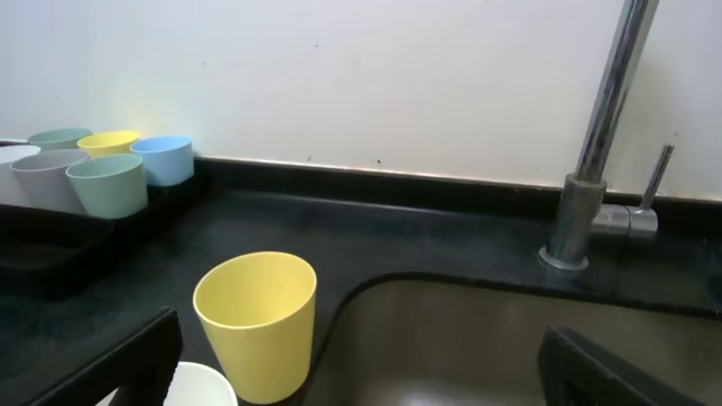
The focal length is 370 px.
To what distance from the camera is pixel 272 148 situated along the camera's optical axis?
1.781 ft

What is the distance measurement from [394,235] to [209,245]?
0.715 ft

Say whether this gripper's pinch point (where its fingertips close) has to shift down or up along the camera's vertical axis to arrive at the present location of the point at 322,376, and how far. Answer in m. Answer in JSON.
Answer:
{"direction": "down", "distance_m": 0.094}

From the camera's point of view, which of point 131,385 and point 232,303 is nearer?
point 131,385

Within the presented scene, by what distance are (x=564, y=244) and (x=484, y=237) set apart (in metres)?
0.087

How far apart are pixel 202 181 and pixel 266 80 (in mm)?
172

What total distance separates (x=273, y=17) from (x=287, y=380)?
0.421 metres

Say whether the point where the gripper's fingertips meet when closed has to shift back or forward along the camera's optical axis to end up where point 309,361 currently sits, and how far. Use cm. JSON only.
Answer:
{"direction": "forward", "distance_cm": 17.1}

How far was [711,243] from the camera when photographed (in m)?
0.436

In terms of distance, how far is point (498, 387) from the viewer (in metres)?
0.275

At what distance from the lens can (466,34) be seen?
43.0 centimetres

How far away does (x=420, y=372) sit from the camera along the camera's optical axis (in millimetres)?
285

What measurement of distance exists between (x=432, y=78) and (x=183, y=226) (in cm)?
36.4

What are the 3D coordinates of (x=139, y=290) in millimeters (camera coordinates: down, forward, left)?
(82, 359, 215)

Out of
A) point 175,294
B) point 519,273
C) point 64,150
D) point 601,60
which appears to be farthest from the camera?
point 64,150

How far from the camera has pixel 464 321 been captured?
13.08 inches

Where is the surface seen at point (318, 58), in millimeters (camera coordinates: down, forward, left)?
(-191, 475, 52)

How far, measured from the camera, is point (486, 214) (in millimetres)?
490

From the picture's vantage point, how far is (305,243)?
1.419 feet

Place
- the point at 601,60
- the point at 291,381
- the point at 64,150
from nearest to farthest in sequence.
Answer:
the point at 291,381
the point at 601,60
the point at 64,150

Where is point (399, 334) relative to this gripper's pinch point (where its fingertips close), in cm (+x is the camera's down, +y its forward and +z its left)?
(7.6, 22.1, -3.5)

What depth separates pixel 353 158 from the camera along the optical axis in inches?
20.59

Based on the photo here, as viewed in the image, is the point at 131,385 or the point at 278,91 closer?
the point at 131,385

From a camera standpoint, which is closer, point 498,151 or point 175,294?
point 175,294

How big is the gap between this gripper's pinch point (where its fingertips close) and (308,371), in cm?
19.8

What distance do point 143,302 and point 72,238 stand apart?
0.153 m

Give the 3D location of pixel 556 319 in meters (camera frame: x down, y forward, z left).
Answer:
(0.104, 0.337, -0.181)
